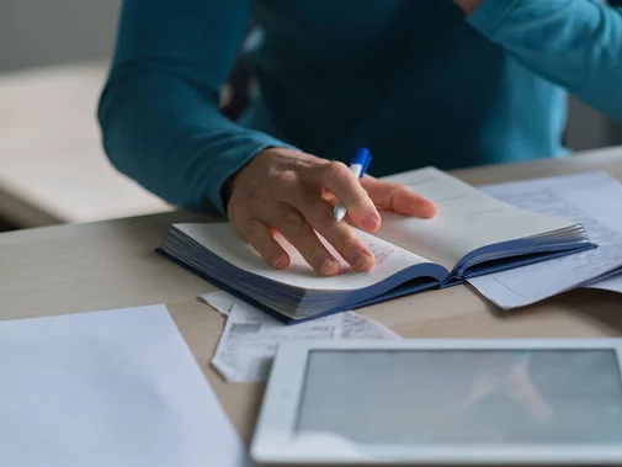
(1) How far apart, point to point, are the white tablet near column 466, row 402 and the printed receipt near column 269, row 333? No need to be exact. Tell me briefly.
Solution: Best guess: 17 cm.
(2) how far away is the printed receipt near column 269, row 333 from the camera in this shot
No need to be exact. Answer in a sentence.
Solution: It's 102 cm away.
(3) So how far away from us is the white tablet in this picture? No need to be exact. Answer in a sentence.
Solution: It's roughly 90 cm from the lens.
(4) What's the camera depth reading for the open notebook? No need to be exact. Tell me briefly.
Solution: About 110 cm from the camera.
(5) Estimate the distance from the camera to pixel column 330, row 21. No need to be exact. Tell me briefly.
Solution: Estimated at 141 cm.
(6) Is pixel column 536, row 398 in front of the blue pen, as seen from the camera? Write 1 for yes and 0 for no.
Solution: 1
